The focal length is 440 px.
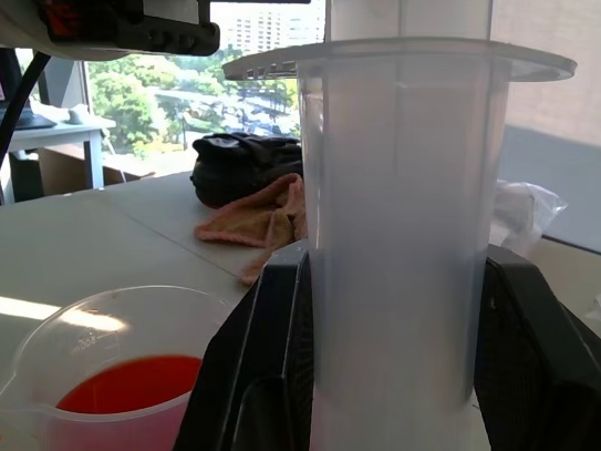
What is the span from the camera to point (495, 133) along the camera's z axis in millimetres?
74

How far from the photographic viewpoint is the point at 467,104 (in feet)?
0.229

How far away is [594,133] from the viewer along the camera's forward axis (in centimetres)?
67.2

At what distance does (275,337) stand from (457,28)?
5.8 cm

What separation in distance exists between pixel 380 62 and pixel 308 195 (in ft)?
0.089

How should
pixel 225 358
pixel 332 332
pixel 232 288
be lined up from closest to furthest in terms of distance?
pixel 225 358, pixel 332 332, pixel 232 288

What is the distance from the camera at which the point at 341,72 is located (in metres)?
0.071

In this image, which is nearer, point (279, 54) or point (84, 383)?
point (279, 54)

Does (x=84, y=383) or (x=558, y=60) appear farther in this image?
(x=84, y=383)

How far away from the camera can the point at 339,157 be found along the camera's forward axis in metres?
0.075

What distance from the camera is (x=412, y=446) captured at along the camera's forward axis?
0.283ft

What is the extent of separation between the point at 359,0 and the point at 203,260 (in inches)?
18.15

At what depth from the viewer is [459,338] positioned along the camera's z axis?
8.0 centimetres

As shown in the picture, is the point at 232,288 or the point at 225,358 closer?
the point at 225,358

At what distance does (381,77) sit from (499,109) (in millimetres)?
22

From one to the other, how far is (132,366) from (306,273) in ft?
0.605

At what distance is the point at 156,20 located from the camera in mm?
111

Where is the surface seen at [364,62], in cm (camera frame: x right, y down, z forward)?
(1.0, -2.6, 6.9)

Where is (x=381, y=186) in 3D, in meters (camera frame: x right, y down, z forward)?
(0.014, -0.007, 0.073)

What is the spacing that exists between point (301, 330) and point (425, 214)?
2.9 centimetres

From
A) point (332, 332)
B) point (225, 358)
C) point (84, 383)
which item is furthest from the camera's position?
point (84, 383)

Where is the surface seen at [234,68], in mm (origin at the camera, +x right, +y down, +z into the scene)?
(-12, -30, 83)

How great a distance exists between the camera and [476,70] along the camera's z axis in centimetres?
6.8
